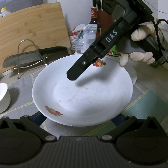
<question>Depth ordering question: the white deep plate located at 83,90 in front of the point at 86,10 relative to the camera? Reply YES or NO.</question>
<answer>YES</answer>
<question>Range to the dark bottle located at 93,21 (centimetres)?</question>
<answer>It's 41.0 centimetres away.</answer>
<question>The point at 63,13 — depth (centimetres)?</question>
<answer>Depth: 41.6 centimetres.</answer>
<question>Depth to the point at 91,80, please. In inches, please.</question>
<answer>It's about 7.9 inches away.</answer>
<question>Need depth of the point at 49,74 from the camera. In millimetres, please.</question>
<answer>Its depth is about 195 millimetres.</answer>
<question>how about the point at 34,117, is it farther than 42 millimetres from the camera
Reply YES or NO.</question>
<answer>YES</answer>
